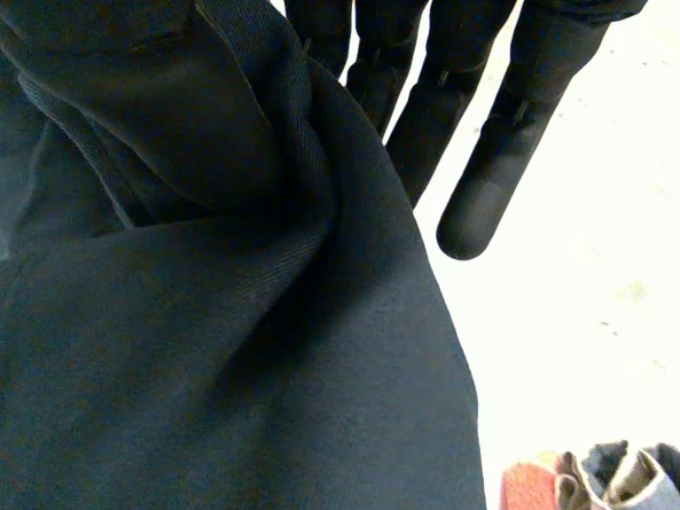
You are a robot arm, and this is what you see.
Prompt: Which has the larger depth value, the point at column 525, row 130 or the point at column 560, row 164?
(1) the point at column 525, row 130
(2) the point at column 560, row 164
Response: 2

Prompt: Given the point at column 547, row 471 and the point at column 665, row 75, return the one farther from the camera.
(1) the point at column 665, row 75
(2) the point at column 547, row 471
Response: 1

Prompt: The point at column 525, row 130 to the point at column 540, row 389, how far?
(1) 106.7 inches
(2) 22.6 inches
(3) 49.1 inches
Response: 2

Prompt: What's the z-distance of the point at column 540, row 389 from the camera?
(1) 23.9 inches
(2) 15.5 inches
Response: 1

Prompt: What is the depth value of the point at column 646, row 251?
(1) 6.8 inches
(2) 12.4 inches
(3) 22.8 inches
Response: 3

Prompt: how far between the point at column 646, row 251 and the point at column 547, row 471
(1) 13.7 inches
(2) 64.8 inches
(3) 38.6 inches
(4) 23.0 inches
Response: 1

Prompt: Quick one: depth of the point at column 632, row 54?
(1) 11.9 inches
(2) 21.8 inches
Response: 2

